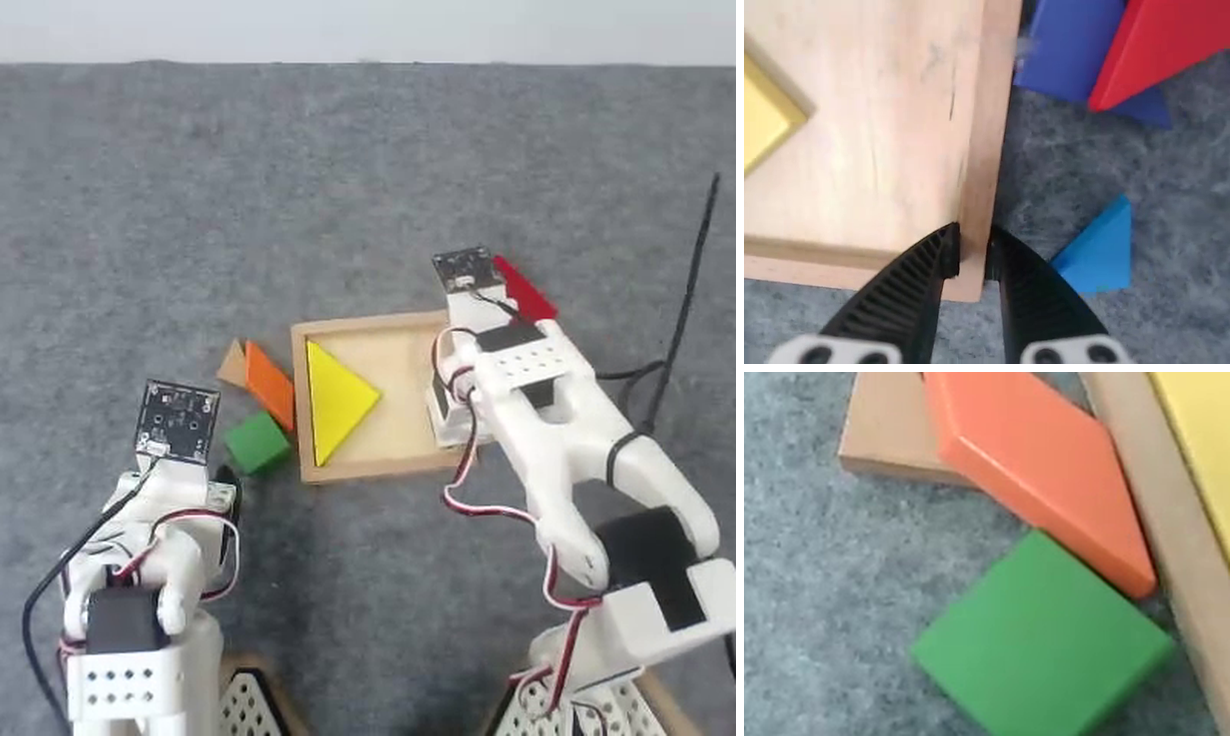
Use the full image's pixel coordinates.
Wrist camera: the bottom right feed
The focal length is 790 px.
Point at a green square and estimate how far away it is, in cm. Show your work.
Pixel: (1044, 651)
Edge pixels: (971, 719), (1107, 583)
Span in the image = sqrt((1107 - 971)**2 + (719 - 583)**2) = 192 px
True span ~ 3.3 cm
Depth = focal length * true span / span in the image = 790 * 3.3 / 192 = 13.6 cm
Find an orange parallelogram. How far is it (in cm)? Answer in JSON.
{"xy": [1028, 444], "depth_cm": 14.6}
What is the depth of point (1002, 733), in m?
0.134
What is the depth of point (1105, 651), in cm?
13.4
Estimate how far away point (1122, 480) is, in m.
0.146
